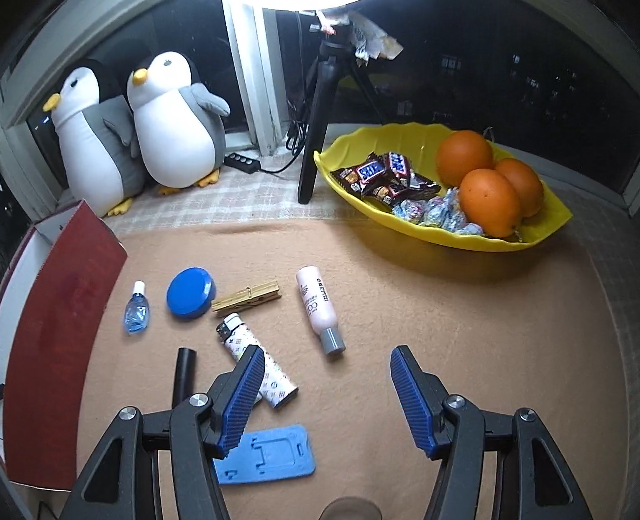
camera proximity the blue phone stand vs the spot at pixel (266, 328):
the blue phone stand
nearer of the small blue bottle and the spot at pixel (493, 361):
the spot at pixel (493, 361)
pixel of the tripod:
(313, 129)
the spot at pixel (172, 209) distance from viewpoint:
31.6 cm
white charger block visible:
no
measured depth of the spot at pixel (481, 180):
20.9 cm
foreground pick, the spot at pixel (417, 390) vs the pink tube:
the spot at pixel (417, 390)
